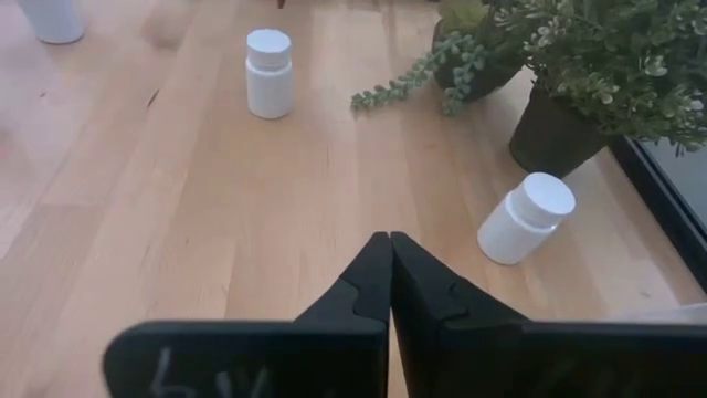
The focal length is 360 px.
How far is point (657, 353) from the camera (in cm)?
3.4
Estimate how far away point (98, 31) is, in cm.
37.8
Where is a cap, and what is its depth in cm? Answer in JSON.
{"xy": [268, 42], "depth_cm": 29.5}
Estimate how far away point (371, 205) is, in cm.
29.9
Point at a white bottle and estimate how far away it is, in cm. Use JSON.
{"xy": [536, 205], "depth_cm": 23.5}
